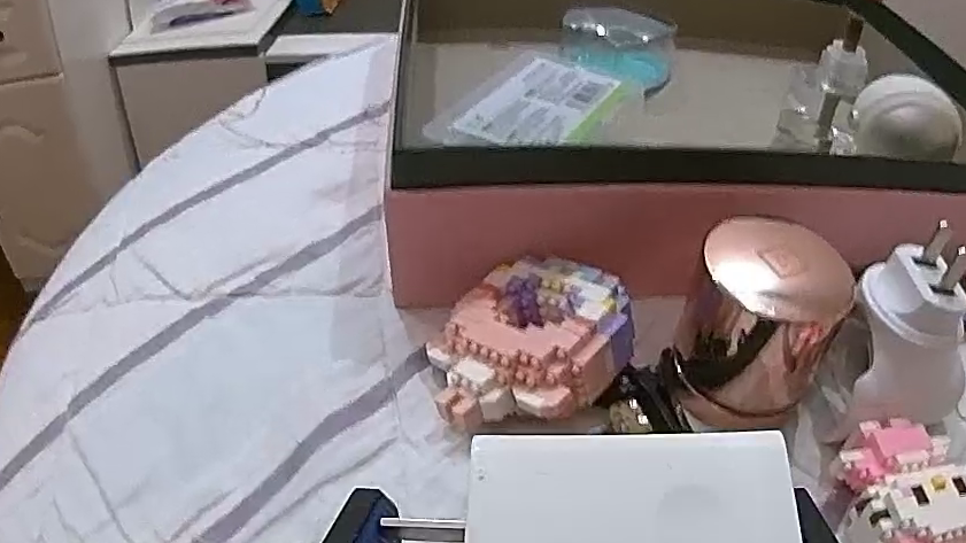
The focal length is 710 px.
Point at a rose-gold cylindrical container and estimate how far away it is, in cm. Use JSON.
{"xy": [764, 316], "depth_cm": 18.2}
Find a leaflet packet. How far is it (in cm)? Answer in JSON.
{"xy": [540, 98], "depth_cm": 27.0}
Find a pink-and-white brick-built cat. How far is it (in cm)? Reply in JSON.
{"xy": [913, 494], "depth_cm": 16.9}
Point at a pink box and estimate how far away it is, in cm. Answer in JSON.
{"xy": [553, 225], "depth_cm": 21.8}
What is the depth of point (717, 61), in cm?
39.5
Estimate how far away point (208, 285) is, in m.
0.23
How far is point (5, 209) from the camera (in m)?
0.99
